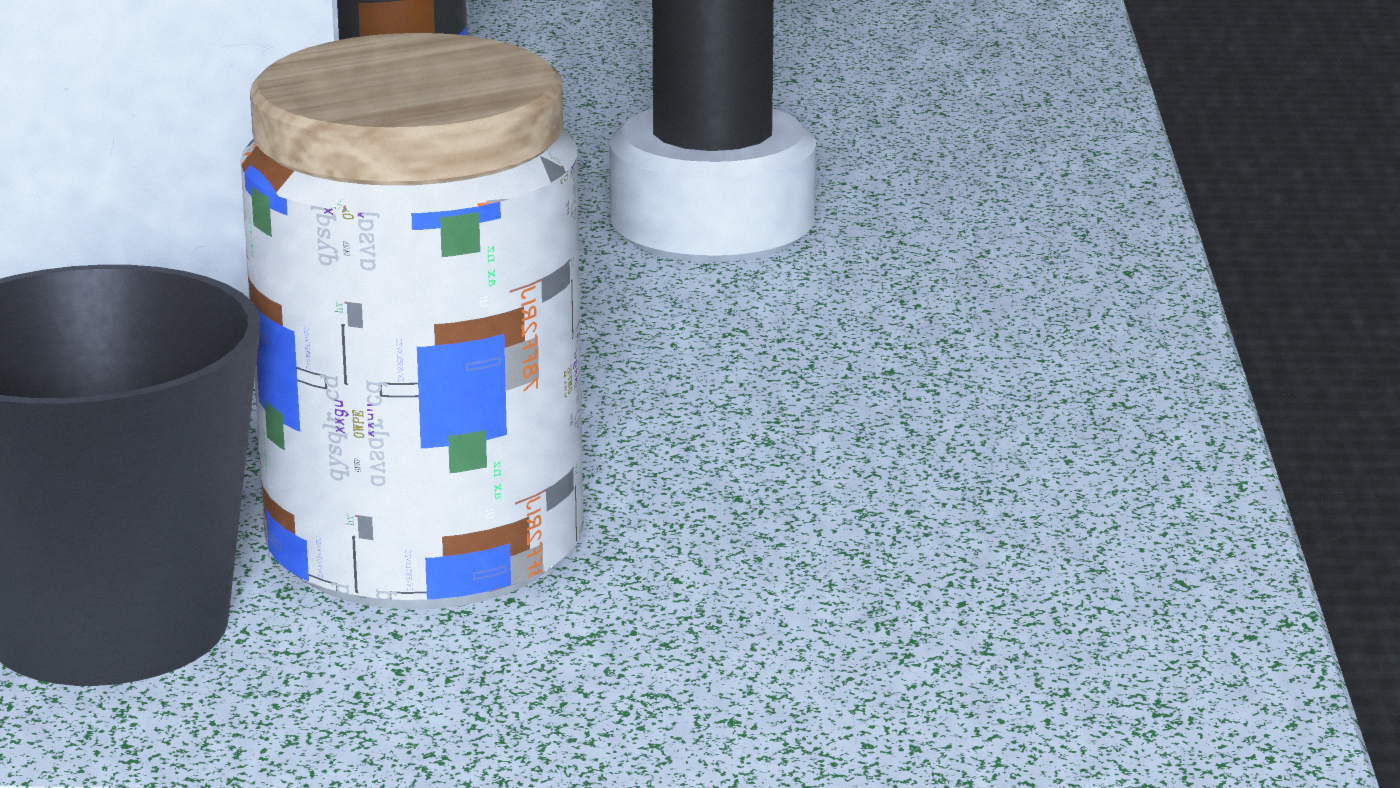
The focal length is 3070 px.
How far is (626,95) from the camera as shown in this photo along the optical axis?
1164 mm

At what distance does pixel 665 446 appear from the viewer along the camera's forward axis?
34.66 inches

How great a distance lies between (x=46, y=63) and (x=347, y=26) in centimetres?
17.2

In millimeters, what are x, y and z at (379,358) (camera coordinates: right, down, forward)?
(-79, -9, 756)

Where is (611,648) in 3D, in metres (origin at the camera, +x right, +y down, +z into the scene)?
(-0.022, 0.064, 0.772)

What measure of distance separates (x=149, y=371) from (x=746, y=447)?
0.591 ft

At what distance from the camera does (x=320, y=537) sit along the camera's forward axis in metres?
0.78

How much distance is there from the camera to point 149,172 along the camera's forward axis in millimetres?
930

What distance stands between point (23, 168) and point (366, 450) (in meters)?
0.21

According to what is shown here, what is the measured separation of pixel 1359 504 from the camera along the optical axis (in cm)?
226.7

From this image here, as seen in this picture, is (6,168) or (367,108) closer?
(367,108)

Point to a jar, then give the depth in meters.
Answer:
[415,317], 0.751 meters

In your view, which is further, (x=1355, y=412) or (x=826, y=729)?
(x=1355, y=412)

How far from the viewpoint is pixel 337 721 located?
0.74 metres

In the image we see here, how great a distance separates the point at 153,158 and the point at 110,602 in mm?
224

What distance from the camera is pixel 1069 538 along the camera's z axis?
2.715 feet

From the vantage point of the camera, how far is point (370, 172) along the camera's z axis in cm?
73.9

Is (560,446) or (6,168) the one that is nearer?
(560,446)
